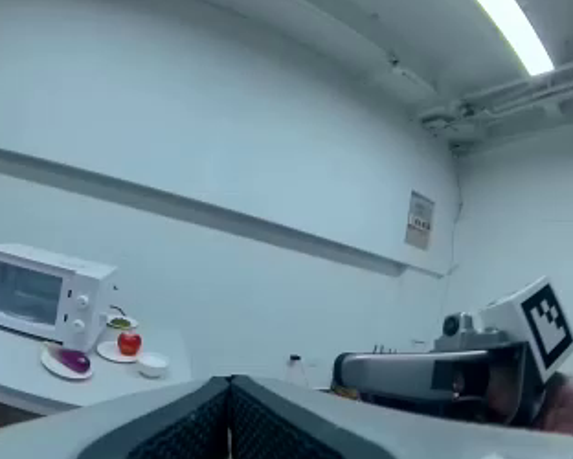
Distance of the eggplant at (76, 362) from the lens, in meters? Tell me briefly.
Maybe 0.56 metres.
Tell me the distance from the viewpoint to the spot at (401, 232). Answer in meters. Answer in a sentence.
It's 2.81 metres away.
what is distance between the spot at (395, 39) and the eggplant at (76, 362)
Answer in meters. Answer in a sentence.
The distance is about 3.09 metres.
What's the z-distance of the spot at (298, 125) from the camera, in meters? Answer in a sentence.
It's about 2.24 metres away.
